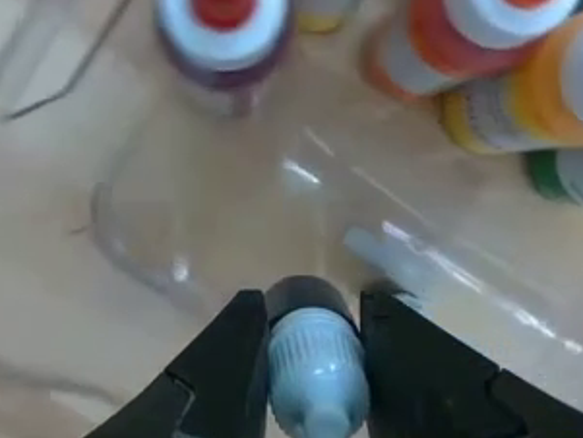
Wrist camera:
Question: the pale cap at x=318, y=386 vs point x=192, y=140, which is further away
Answer: point x=192, y=140

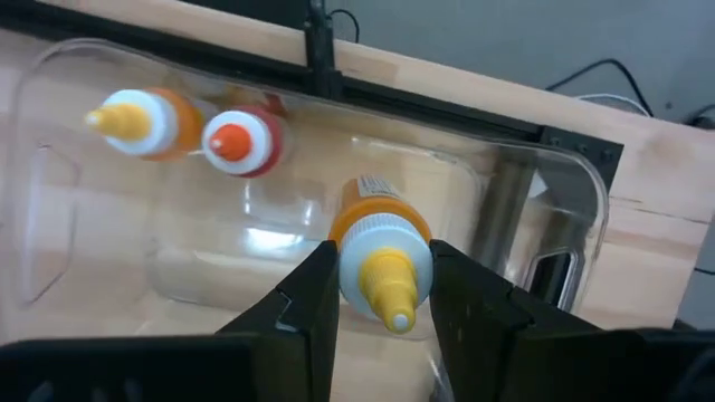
Question: the yellow cap at x=383, y=262 vs point x=55, y=217, which is further away
Answer: point x=55, y=217

